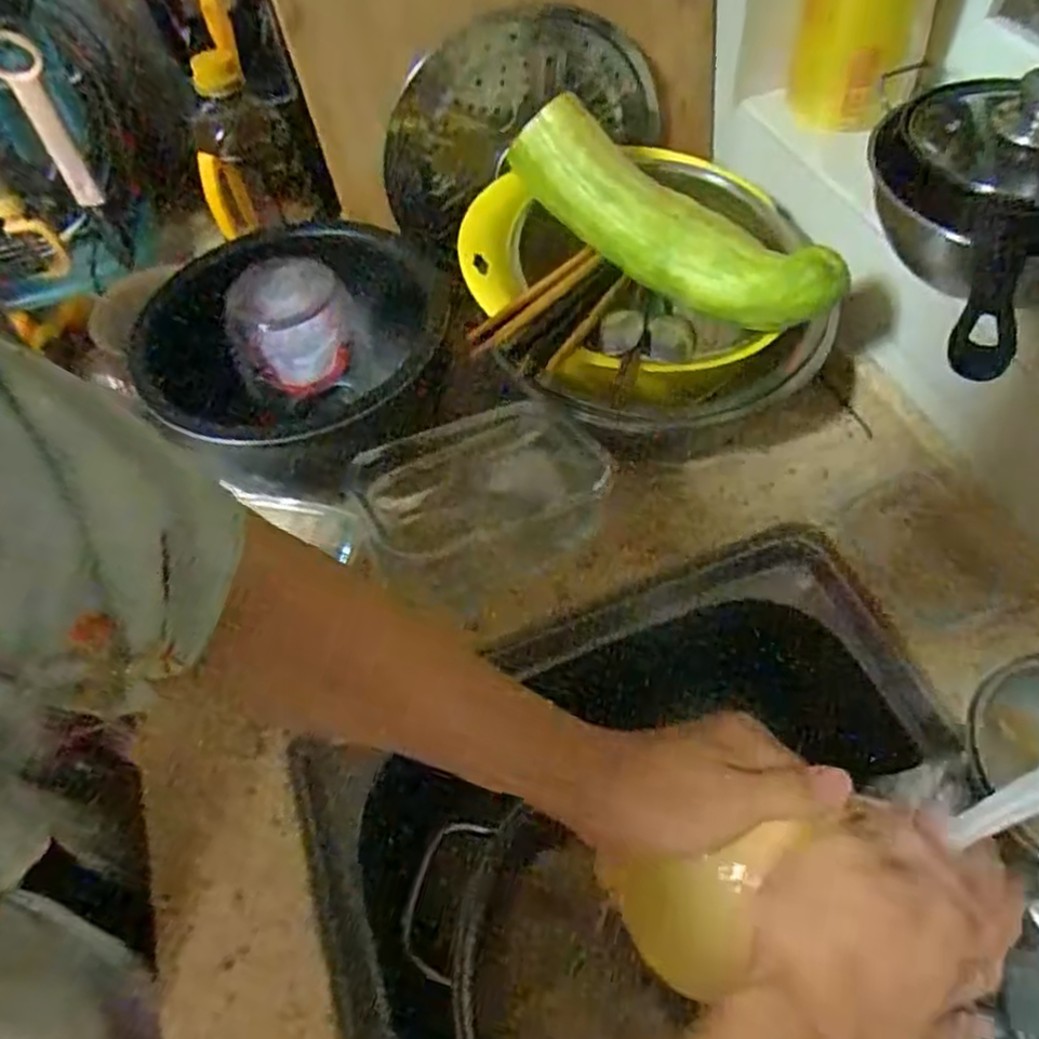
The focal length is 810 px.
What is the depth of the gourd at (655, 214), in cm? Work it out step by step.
Opposite edges: (523, 126), (831, 309)
Real span: about 25.4 cm
Span in the image = sqrt((831 - 523)^2 + (309 - 126)^2) = 358 px
Depth = focal length * real span / span in the image = 810 * 25.4 / 358 = 57.5 cm
